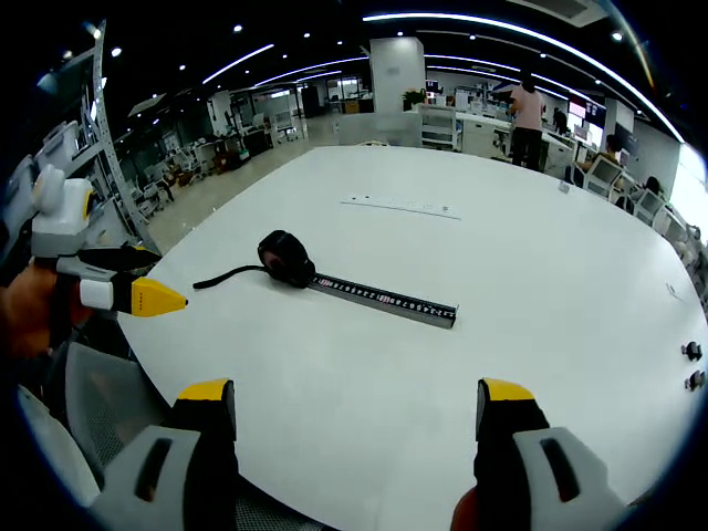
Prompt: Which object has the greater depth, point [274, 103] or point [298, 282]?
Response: point [274, 103]

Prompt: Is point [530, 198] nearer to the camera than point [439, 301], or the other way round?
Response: point [439, 301]

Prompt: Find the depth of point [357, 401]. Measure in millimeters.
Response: 240 millimetres

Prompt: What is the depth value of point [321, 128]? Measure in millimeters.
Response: 5030 millimetres

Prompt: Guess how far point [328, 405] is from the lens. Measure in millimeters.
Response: 237 millimetres

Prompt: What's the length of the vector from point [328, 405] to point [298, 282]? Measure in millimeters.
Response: 198 millimetres

